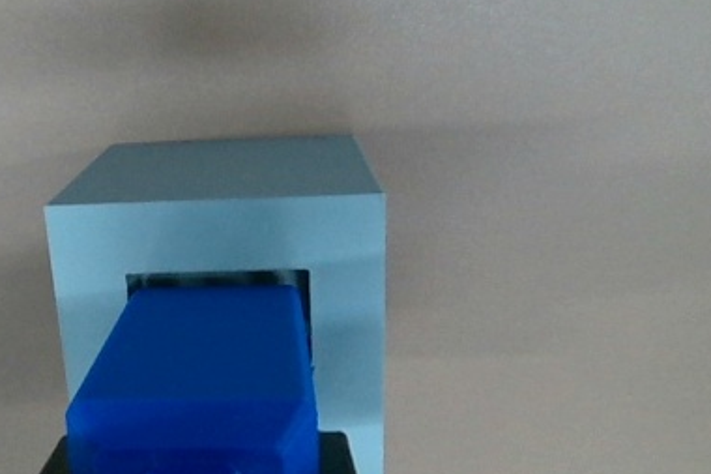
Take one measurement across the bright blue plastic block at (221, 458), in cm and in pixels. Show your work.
True size ≈ 4.6 cm
Edge pixels: (68, 458), (319, 458)
Size in pixels = 319 - 68 = 251 px
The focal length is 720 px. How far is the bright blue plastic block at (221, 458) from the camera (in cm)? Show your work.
Depth = focal length * true size / size in pixels = 720 * 4.6 / 251 = 13.2 cm
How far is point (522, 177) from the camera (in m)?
0.266
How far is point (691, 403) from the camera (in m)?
0.289
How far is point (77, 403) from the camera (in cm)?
13.5
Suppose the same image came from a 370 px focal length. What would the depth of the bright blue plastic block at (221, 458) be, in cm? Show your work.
Depth = focal length * true size / size in pixels = 370 * 4.6 / 251 = 6.8 cm
